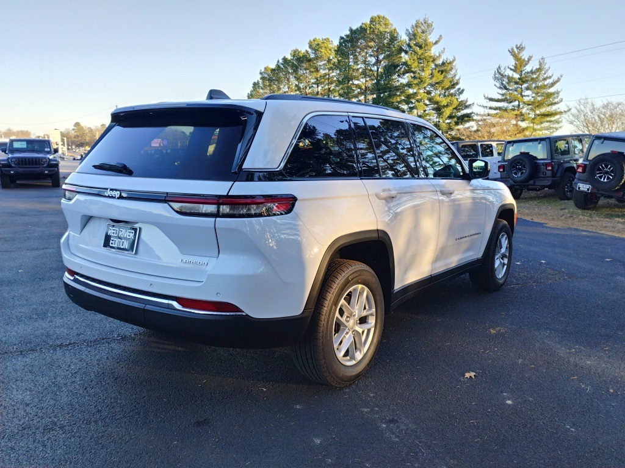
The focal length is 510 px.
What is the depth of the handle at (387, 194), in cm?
328.3
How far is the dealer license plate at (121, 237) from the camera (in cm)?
279.4
